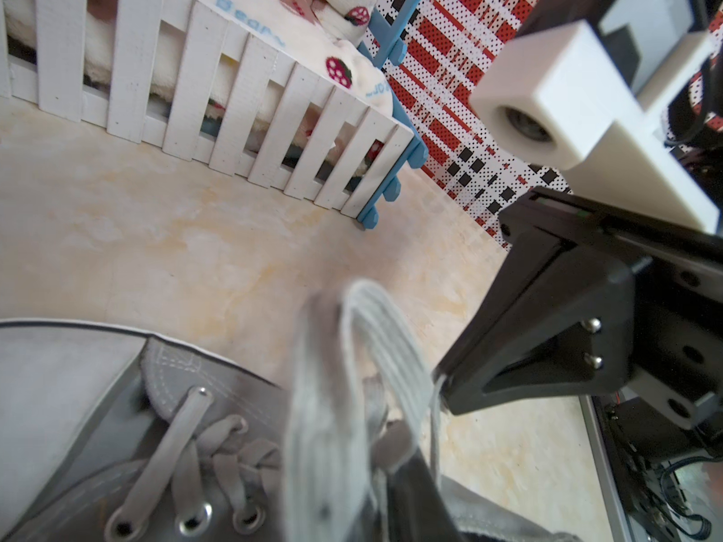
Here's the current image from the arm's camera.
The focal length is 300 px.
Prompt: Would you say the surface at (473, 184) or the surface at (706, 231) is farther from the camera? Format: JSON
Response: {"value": "surface at (473, 184)"}

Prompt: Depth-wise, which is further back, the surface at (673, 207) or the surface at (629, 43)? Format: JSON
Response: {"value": "surface at (673, 207)"}

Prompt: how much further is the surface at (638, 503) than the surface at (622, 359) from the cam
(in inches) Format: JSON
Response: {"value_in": 6.5}

